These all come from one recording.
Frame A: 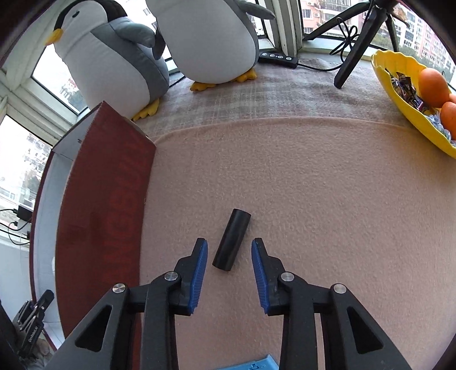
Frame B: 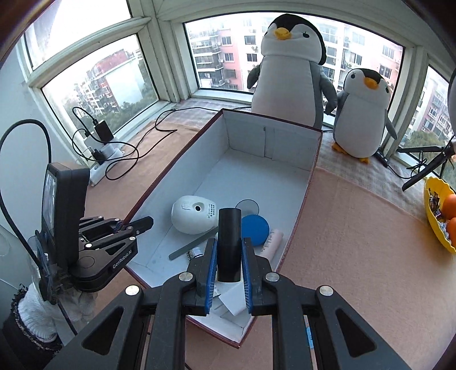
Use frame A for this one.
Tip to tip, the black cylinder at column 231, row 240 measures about 52 mm.
